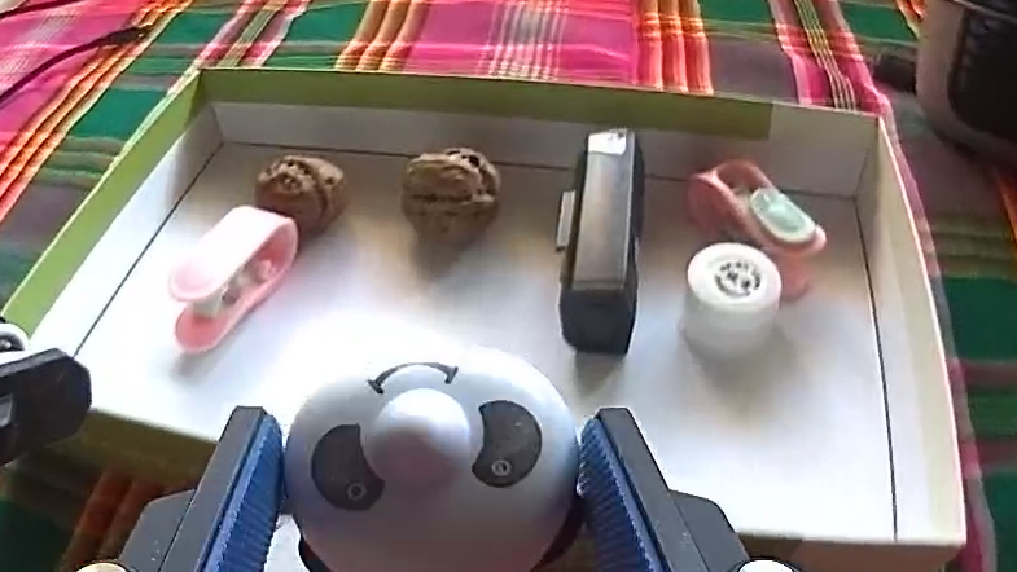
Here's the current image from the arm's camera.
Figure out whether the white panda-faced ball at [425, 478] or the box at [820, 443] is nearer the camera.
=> The white panda-faced ball, it seems.
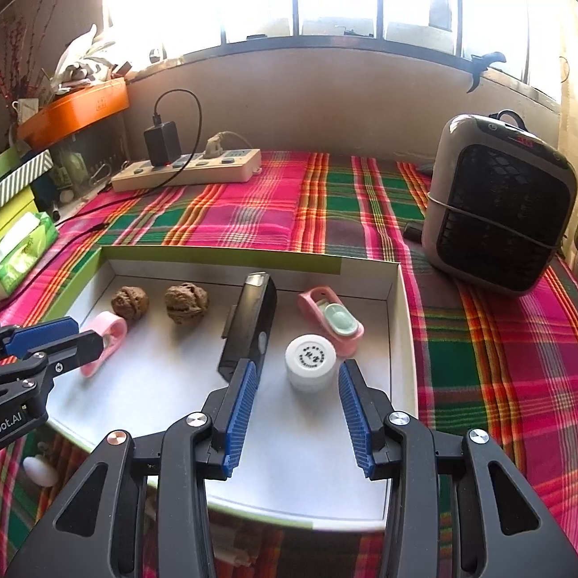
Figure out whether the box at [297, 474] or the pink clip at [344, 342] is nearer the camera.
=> The box, it seems.
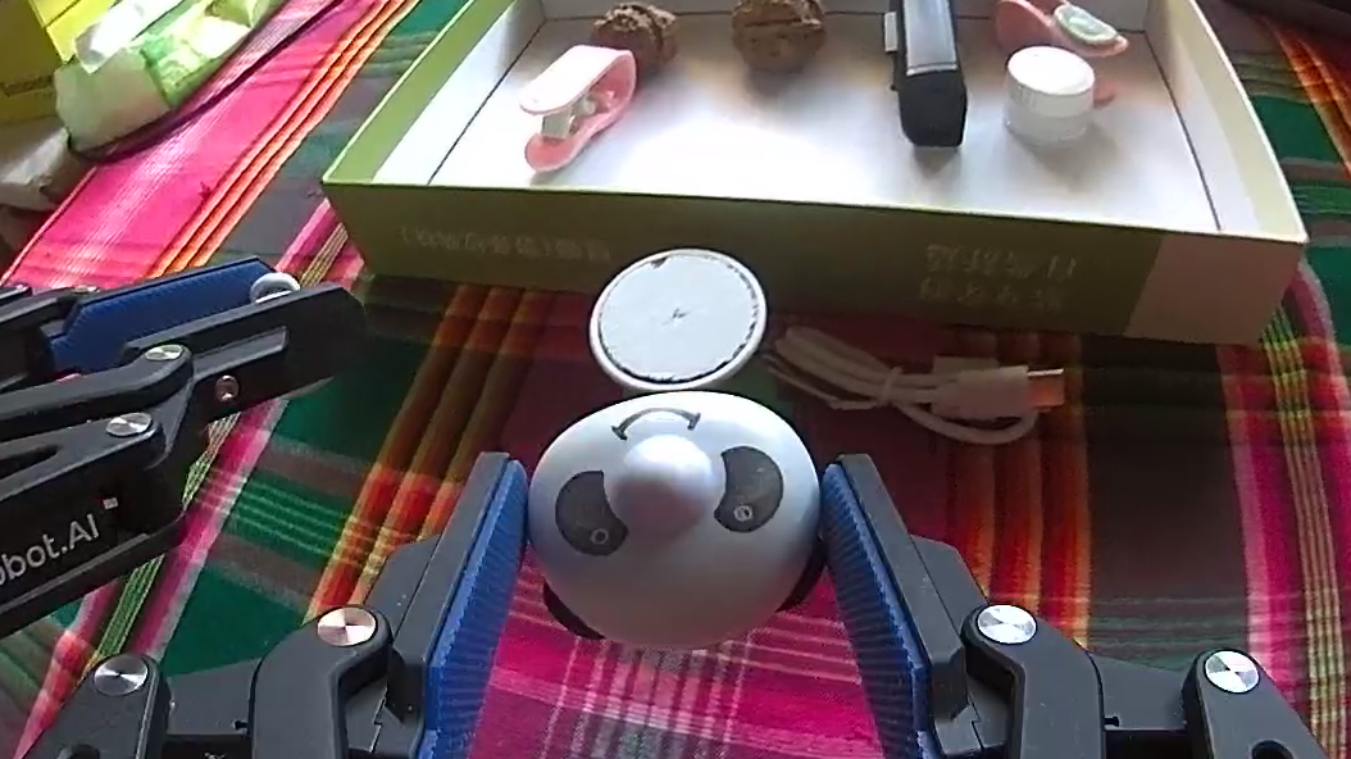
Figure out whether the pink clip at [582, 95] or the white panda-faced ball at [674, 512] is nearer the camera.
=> The white panda-faced ball, it seems.
